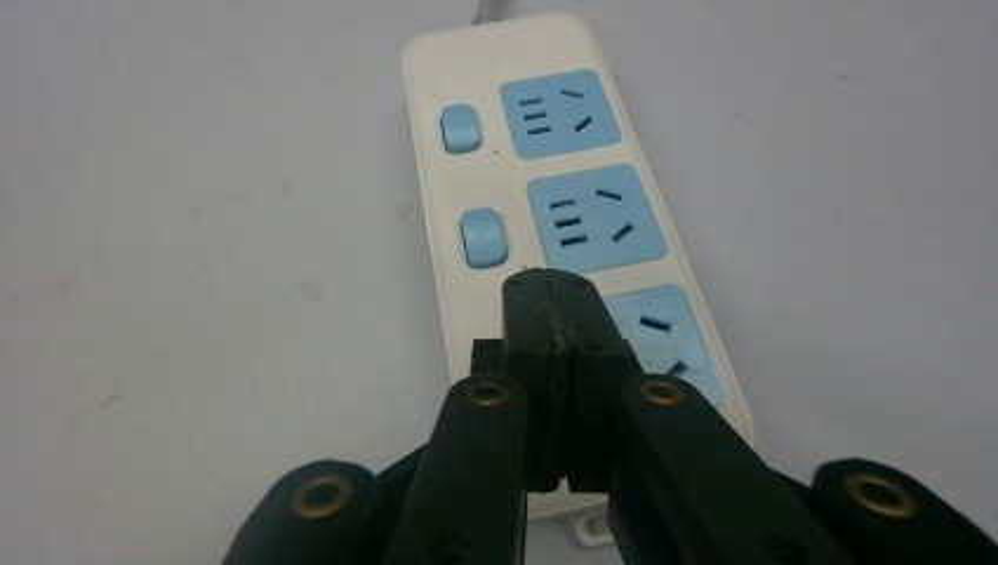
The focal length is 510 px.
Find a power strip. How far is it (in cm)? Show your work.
Position in the image: (542, 194)
Endpoints: (434, 260), (672, 223)
Size in pixels = √((672 − 434)² + (260 − 223)²) = 241 px
True size ≈ 6.9 cm
Depth = focal length × true size / size in pixels = 510 × 6.9 / 241 = 14.6 cm
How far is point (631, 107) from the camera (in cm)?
20.6
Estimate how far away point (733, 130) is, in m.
0.20
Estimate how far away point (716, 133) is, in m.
0.20
